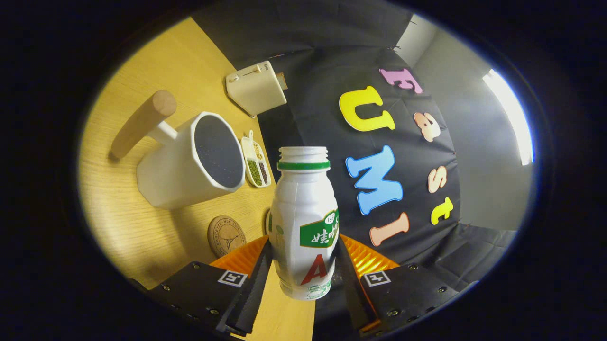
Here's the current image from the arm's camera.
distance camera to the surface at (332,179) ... 33.1 in
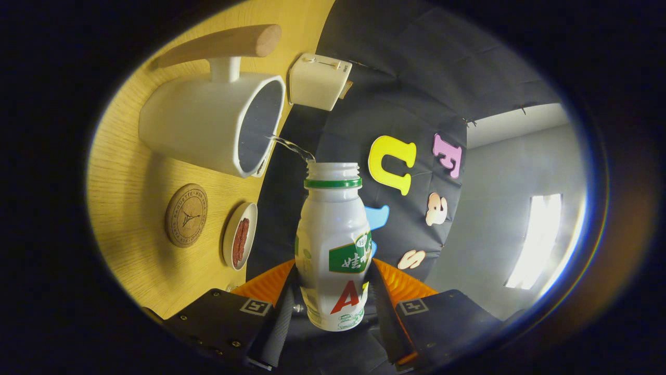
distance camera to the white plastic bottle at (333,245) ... 3.9 in
